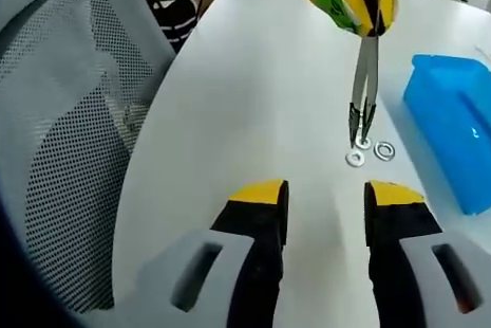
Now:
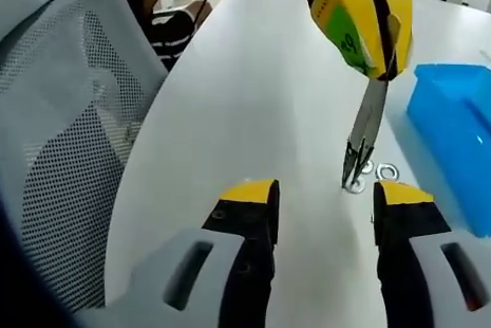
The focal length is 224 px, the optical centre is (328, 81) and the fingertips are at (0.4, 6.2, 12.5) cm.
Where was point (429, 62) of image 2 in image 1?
[425, 53]
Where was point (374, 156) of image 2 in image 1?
[372, 132]
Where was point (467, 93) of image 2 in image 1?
[461, 85]
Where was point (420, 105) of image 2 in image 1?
[416, 93]
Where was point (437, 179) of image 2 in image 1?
[430, 161]
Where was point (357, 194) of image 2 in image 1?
[358, 167]
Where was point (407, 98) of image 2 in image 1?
[403, 85]
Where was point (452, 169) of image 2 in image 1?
[444, 152]
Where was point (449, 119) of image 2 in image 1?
[443, 107]
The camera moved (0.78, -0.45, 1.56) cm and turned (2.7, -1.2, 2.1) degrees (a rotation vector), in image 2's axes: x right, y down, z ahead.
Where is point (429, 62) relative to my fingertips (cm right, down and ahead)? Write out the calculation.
Same point in image 1: (425, 53)
Lens distortion: small
Without the rotation = (425, 53) rotated by (-2.7, 1.2, -2.1) degrees = (429, 60)
Shift in y = 60 - 62 = -2 px, too small to triangulate
Estimated depth ≈ 32.6 cm
Right of the camera ≈ 15.9 cm
Down from the camera ≈ -3.0 cm
From the fingertips = (right, down, depth) - fingertips = (15.9, -3.0, 32.6) - (0.4, 6.2, 12.5) = (15.5, -9.2, 20.1) cm
Between the fingers? no
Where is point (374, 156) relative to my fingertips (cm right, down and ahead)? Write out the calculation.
Same point in image 1: (372, 132)
Lens distortion: too large to triangulate
Estimated depth ≈ 17.6 cm
Right of the camera ≈ 3.8 cm
Down from the camera ≈ 6.2 cm
From the fingertips = (right, down, depth) - fingertips = (3.8, 6.2, 17.6) - (0.4, 6.2, 12.5) = (3.4, 0.0, 5.1) cm
Between the fingers? no
